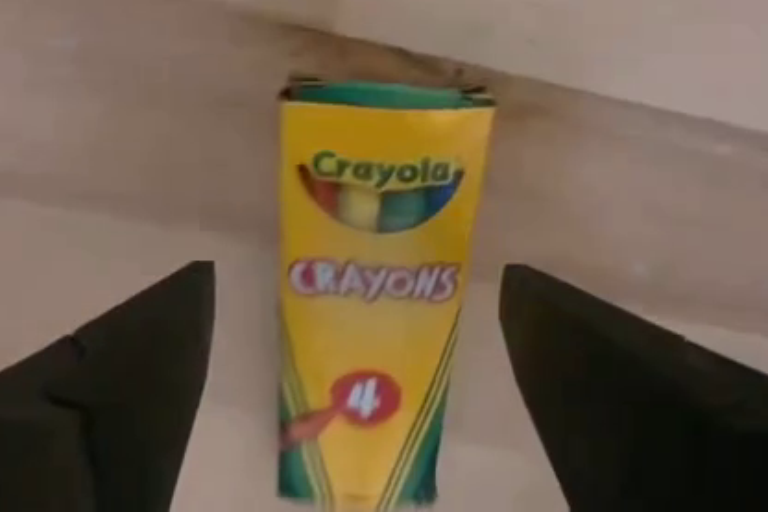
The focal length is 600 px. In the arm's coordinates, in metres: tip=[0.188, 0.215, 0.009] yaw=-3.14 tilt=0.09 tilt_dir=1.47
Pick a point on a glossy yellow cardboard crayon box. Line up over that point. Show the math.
Glossy yellow cardboard crayon box: at (373, 300)
Going straight down, the gripper lands at: (370, 285)
Gap right in the image ≈ 0.000 m
Gap up in the image ≈ 0.002 m
Image right, in the arm's axes = (cos(yaw), sin(yaw)) = (cos(-3.14), sin(-3.14)) = (-1.000, -0.002)
Image up, in the arm's axes = (-sin(yaw), cos(yaw)) = (0.002, -1.000)
Move = gap right · image right + gap up · image up = 0.000 · (-1.000, -0.002) + 0.002 · (0.002, -1.000) = (0.000, -0.002) m
Goal = tip + move = (0.188, 0.215) + (0.000, -0.002) = (0.188, 0.213) m
Distance to move = √(0.000² + (-0.002)²) = 0.002 m
Lined up already (within 0.02 m)? 0.002 < 0.02, so yes
